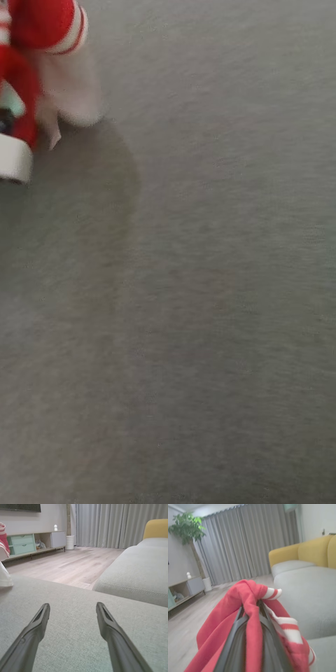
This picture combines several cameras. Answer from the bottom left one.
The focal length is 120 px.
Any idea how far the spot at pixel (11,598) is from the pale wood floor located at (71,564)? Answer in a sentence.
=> The distance from the spot at pixel (11,598) to the pale wood floor located at (71,564) is 1.71 meters.
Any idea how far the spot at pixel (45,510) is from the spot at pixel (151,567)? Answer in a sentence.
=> The distance from the spot at pixel (45,510) to the spot at pixel (151,567) is 2.86 meters.
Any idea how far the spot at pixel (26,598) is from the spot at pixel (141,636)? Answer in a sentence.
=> The distance from the spot at pixel (26,598) to the spot at pixel (141,636) is 0.25 meters.
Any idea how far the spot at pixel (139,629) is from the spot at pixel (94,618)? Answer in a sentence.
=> The distance from the spot at pixel (139,629) to the spot at pixel (94,618) is 0.08 meters.
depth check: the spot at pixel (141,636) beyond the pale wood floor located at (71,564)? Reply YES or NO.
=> NO
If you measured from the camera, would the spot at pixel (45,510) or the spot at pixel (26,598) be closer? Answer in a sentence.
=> Depth-wise, of the spot at pixel (45,510) and the spot at pixel (26,598), the nearer is the spot at pixel (26,598).
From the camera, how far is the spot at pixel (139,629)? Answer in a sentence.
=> The spot at pixel (139,629) lies at roughly 0.19 meters from the camera.
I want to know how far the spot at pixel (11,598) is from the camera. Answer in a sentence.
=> The estimated depth of the spot at pixel (11,598) from the camera is 0.28 meters.
